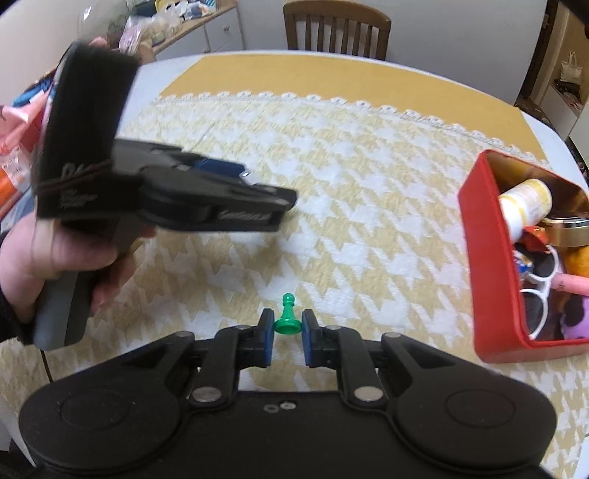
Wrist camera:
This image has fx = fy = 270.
Which sits further from the lens, the spot at pixel (480, 315) or the spot at pixel (183, 183)? Answer in a sentence.
Answer:
The spot at pixel (480, 315) lies farther out.
Quick one: depth of the spot at pixel (281, 378)? Measure in mm. Tell me briefly.
Answer:
About 177 mm from the camera.
In terms of distance to the camera, which is greater: the spot at pixel (414, 458) or the spot at pixel (277, 311)? Answer in a sentence.
Answer:
The spot at pixel (277, 311) is the farther one.
Distance from the spot at pixel (480, 315) to the spot at pixel (383, 111)? Measure in mm. Tell me briefly.
Answer:
Somewhere around 274 mm.
What is the depth value of the spot at pixel (383, 111)? Measure in mm. Answer in a sentence.
Answer:
Its depth is about 312 mm.
Please report the distance between the lens and the spot at pixel (468, 403). Measure in mm. Tell me briefly.
Answer:
Maybe 46 mm.
The spot at pixel (281, 378) is how far from the spot at pixel (277, 311)? Measure in mm. Tell me briefly.
Answer:
Looks like 50 mm.
So how far is the spot at pixel (468, 403) from the spot at pixel (183, 183)? Measure in mm. Tell me briefly.
Answer:
Straight line: 136 mm.
